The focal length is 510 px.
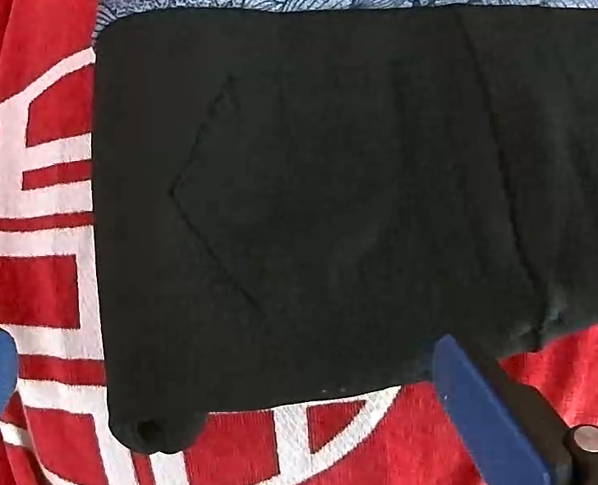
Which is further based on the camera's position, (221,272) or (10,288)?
(10,288)

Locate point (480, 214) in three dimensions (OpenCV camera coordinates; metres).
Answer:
(0.074, -0.010, 0.197)

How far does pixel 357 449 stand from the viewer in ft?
0.829

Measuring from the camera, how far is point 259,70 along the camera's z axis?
18.9 centimetres

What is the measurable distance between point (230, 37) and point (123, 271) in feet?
0.327

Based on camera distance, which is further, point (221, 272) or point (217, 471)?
point (217, 471)

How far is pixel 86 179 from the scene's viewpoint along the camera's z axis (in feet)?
0.840

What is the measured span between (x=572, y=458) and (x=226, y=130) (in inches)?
6.14

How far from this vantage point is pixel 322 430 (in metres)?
0.249

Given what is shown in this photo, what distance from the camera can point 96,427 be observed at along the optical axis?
0.799 feet

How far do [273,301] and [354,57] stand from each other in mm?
103

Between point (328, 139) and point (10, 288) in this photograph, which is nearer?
point (328, 139)

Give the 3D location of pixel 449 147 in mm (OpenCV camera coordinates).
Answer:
(62, -37, 199)

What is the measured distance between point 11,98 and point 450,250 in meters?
0.264

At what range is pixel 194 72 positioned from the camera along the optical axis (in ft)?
0.602

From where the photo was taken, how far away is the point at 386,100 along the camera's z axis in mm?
198

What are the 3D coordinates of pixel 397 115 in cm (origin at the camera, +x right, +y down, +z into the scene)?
(4.0, -5.0, 19.8)

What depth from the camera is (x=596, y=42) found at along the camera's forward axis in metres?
0.216

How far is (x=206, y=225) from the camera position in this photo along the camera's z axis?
18.0cm

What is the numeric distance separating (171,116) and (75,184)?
10.7 cm

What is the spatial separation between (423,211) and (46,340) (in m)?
0.202
